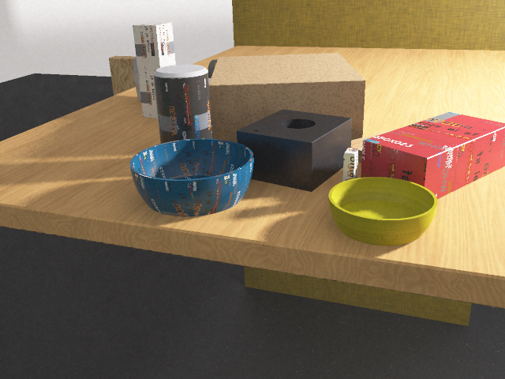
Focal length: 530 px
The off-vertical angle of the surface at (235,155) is 9°.
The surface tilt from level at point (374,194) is 70°.
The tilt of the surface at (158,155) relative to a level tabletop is 84°.
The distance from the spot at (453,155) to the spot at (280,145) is 18.3 cm.
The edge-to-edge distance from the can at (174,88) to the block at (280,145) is 5.1 cm.
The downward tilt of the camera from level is 23°.
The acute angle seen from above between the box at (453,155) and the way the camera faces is 52°.
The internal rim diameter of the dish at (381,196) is 9.4 cm.
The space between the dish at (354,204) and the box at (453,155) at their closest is 1.4 cm.
